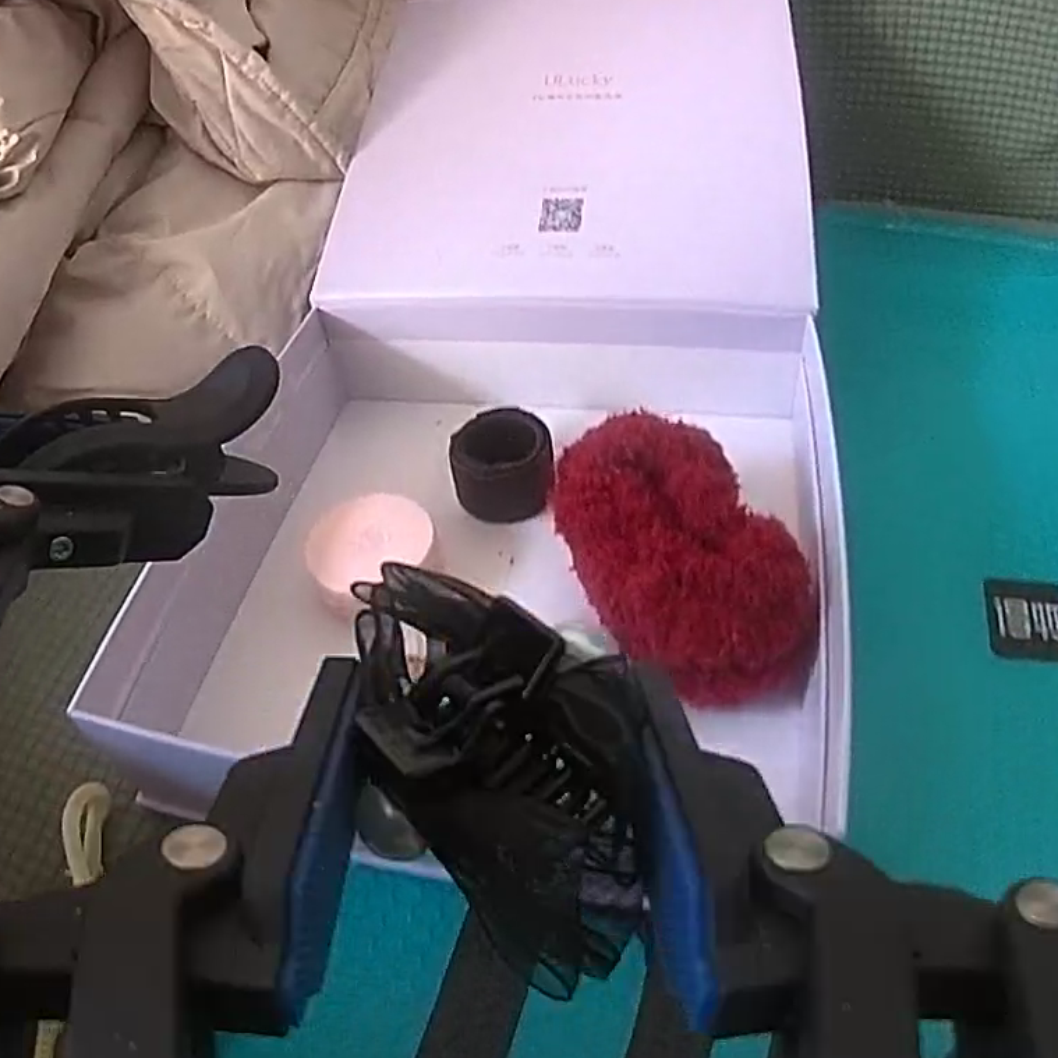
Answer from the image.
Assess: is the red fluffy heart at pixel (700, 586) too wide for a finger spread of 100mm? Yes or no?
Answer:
No
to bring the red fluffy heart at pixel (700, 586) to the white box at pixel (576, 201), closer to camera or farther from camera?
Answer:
Farther
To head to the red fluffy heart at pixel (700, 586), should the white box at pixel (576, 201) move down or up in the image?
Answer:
Down
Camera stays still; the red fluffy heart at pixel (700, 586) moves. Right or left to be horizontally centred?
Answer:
Left
